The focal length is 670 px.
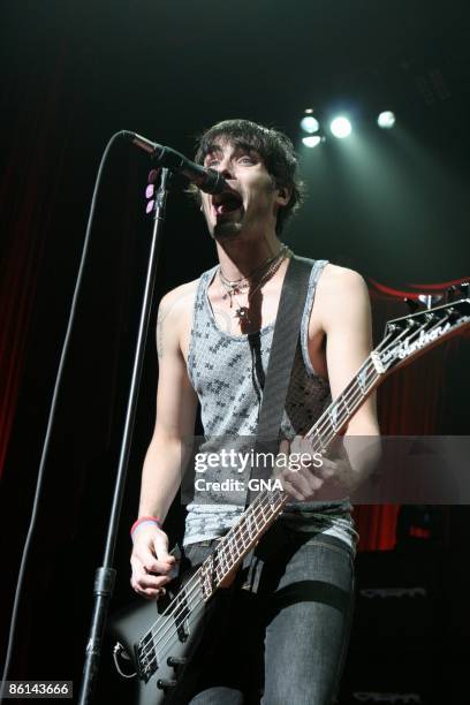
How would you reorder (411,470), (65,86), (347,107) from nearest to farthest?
(65,86)
(347,107)
(411,470)

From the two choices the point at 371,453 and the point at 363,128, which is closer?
the point at 371,453

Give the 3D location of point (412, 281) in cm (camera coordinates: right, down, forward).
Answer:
(146, -58, 549)

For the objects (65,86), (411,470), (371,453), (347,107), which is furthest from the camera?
(411,470)

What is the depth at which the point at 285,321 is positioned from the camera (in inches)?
80.8

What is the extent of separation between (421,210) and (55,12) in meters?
2.91

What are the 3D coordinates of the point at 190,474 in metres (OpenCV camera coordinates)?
(-0.15, 0.41, 2.28)

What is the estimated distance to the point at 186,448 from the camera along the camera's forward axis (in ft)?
7.92

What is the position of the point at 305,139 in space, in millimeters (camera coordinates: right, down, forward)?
(516, -1549, 4879)

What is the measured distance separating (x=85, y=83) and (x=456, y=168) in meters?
2.70

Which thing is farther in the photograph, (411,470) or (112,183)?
(411,470)

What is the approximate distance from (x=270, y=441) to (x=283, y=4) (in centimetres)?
320

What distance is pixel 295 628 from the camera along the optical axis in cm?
163

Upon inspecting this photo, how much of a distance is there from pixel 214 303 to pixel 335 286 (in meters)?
0.49

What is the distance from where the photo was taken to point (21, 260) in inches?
138

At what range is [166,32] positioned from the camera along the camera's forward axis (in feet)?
13.4

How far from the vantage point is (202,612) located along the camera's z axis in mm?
1777

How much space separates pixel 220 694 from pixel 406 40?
3.99 metres

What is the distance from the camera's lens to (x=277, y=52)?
14.3ft

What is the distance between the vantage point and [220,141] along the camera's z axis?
94.6 inches

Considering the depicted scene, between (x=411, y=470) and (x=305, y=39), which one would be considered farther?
(x=411, y=470)

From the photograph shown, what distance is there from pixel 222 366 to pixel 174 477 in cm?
47

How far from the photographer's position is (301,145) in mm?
4922
